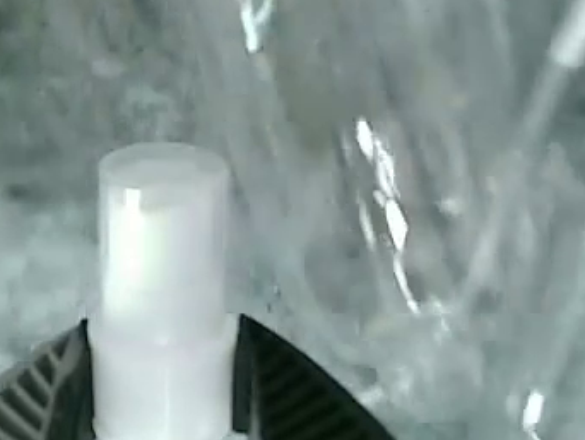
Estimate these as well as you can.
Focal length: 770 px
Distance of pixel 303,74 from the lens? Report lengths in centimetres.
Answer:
~13.6 centimetres.
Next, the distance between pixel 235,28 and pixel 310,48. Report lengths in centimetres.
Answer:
~1.4 centimetres.
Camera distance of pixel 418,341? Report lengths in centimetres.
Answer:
~16.9 centimetres.
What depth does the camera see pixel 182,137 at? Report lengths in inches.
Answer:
~5.4 inches.
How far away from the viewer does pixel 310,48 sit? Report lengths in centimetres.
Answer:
~13.4 centimetres.
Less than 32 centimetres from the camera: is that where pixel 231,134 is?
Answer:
Yes.
